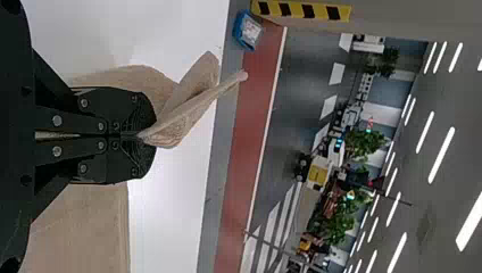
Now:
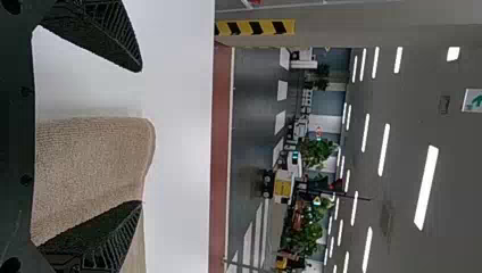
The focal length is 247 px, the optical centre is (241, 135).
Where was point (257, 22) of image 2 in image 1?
[310, 5]
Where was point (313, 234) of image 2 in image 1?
[343, 225]
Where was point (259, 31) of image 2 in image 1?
[311, 15]
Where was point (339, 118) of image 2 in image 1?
[398, 111]
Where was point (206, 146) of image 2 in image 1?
[203, 149]
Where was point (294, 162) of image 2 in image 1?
[336, 150]
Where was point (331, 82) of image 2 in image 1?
[397, 69]
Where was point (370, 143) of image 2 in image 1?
[426, 145]
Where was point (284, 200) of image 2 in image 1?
[317, 187]
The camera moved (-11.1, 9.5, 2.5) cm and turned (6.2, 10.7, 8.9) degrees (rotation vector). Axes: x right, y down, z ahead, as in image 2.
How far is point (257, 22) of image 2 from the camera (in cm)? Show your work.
In image 1: (310, 5)
Lens distortion: small
Without the rotation = (310, 5) rotated by (-6.2, -10.7, -8.9) degrees = (243, 35)
Shift in x = 243 - 257 = -14 px
Pixels from centre = 243 - 241 = 2 px
Depth = (focal length * move right - pixels from centre * move ahead) / shift = (247 * (-11.1) - 2 * 2.5) / (-14) = (-2741.7 - 5) / (-14) = -2746.7 / (-14) = 196.2 cm
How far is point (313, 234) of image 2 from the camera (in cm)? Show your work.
In image 1: (343, 225)
Lens distortion: small
Without the rotation = (343, 225) rotated by (-6.2, -10.7, -8.9) degrees = (310, 236)
Shift in x = 310 - 313 = -3 px, too small to triangulate
Estimated depth ≈ 1020.3 cm
